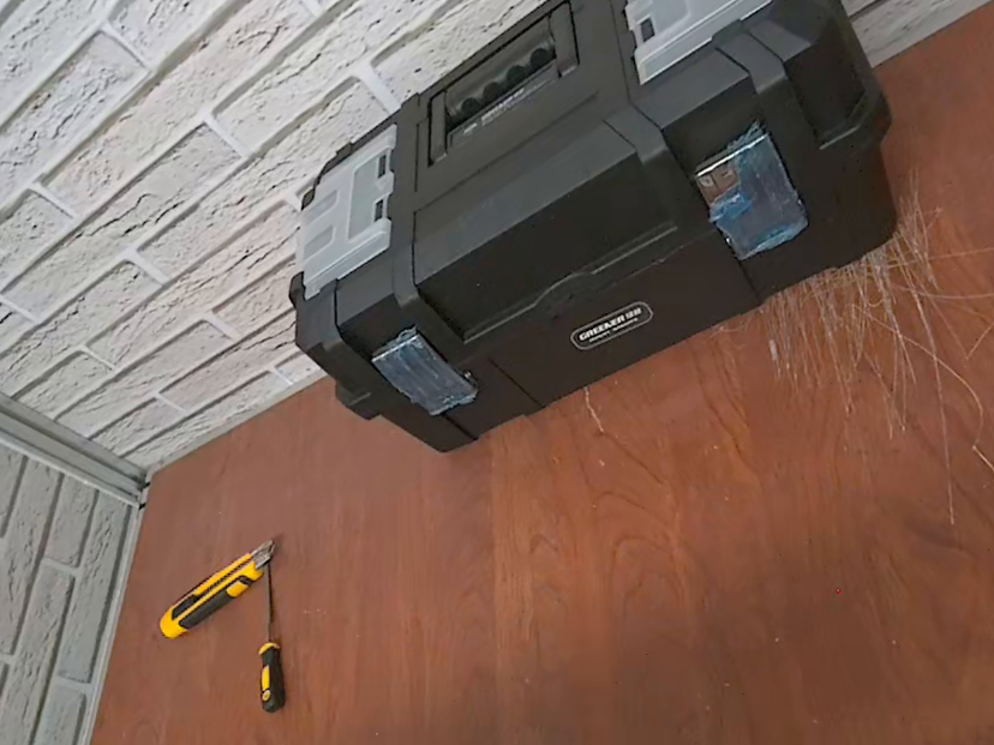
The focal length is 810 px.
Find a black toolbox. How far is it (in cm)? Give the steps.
Location: (591, 179)
Opposite edges: (291, 304), (856, 35)
Span in pixels = sqrt((856 - 291)^2 + (304 - 35)^2) = 626 px
Real span: about 39.0 cm
Depth = focal length * real span / span in pixels = 810 * 39.0 / 626 = 50.5 cm
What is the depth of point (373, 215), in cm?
56.3
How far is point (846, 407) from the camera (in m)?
0.508
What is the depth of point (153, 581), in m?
0.875
